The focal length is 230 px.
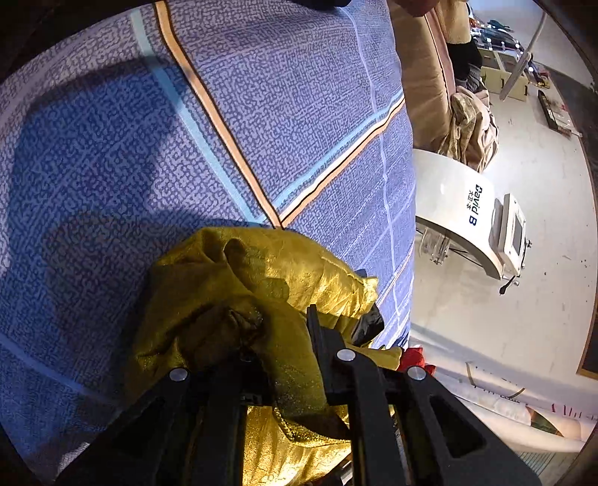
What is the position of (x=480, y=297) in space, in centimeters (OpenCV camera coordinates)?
(104.1, 26.4, 99.4)

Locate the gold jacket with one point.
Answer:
(239, 292)

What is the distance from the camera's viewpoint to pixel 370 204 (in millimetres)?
270

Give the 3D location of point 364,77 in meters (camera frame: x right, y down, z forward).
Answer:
(0.070, -0.186, 0.186)

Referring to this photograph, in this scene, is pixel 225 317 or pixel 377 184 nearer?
pixel 225 317

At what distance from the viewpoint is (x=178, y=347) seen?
8.2cm

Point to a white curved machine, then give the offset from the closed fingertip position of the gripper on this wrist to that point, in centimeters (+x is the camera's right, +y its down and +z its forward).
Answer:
(459, 209), offset (68.3, -21.6, 65.9)

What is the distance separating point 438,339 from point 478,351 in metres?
0.299

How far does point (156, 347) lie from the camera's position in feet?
0.256

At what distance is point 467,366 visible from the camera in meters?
0.755

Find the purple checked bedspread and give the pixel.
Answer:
(149, 149)

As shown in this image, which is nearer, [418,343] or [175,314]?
[175,314]

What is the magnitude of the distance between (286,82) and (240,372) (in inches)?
6.79

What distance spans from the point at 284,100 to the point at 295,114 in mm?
15

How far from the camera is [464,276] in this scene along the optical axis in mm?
1092

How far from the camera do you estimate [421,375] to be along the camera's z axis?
63 millimetres

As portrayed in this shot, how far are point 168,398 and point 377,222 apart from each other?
0.994 ft

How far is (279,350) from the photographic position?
0.073 metres

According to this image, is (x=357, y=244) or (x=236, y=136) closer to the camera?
(x=236, y=136)

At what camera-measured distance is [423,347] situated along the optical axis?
37.01 inches
